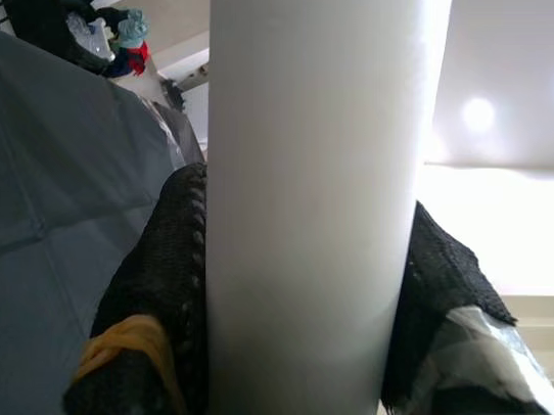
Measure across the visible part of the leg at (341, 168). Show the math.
Real size ≈ 2.9 cm
Opposite edges: (208, 167), (417, 170)
Size in pixels = sqrt((417 - 208)^2 + (170 - 167)^2) = 209 px
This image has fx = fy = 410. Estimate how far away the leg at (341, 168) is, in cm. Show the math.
Depth = focal length * real size / size in pixels = 410 * 2.9 / 209 = 5.7 cm
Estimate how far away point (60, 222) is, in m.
0.26
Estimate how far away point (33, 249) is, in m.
0.22
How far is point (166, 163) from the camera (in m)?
0.51
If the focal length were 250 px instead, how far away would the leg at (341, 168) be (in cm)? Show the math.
Depth = focal length * real size / size in pixels = 250 * 2.9 / 209 = 3.5 cm
